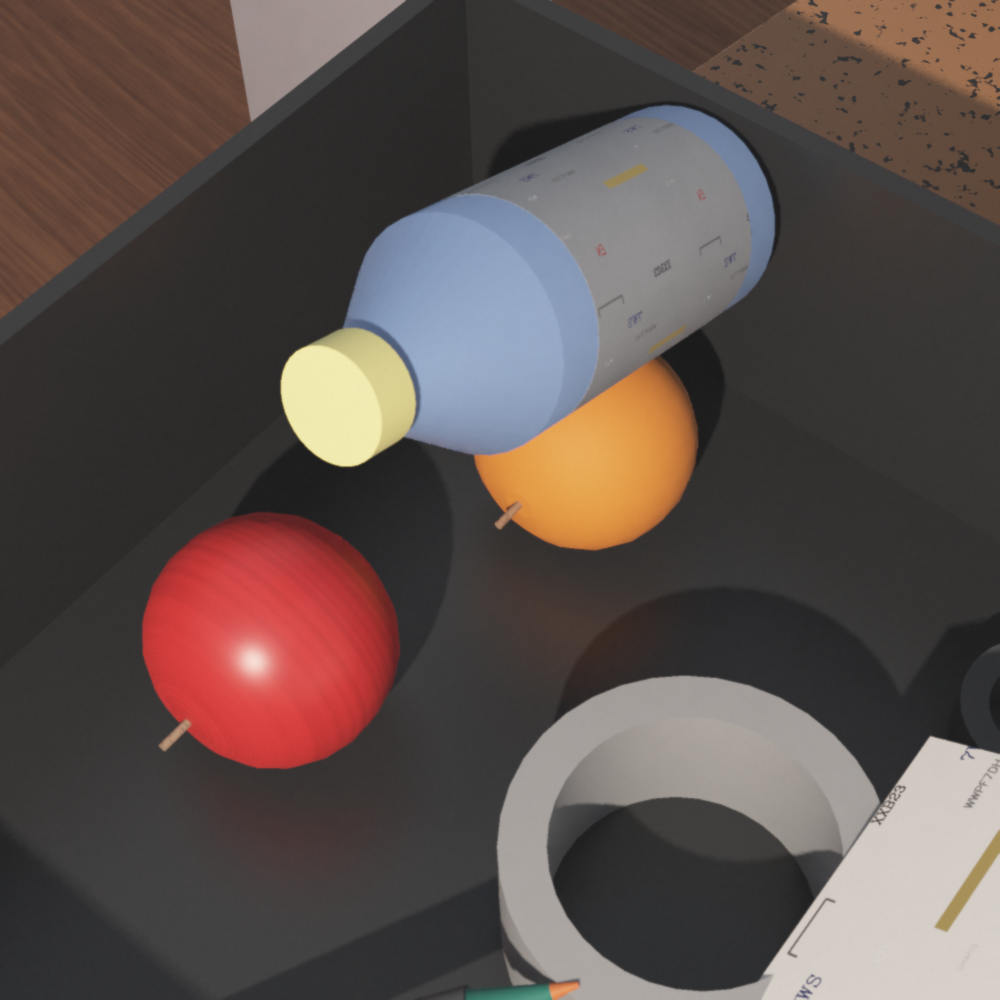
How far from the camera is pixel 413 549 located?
567 millimetres

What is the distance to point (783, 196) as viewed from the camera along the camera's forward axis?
0.524m

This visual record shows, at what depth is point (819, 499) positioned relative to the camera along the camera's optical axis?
0.576 metres

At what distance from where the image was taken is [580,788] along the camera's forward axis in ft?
1.582

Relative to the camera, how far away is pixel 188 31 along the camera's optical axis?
2.113 metres

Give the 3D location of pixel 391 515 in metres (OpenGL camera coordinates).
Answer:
(-0.035, -0.005, -0.575)

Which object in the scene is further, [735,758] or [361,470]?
[361,470]

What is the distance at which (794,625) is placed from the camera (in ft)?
1.798

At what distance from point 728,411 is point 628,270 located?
0.506ft

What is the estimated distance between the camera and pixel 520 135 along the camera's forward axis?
588 millimetres

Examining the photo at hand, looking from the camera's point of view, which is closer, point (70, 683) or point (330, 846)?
point (330, 846)

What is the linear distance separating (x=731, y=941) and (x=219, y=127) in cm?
166.6

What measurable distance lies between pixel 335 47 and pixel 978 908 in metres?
1.346

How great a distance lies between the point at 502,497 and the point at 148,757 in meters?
0.131

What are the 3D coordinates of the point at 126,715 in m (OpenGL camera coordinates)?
(-0.113, -0.065, -0.533)

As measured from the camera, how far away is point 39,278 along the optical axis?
1882 millimetres

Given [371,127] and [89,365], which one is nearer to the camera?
[89,365]
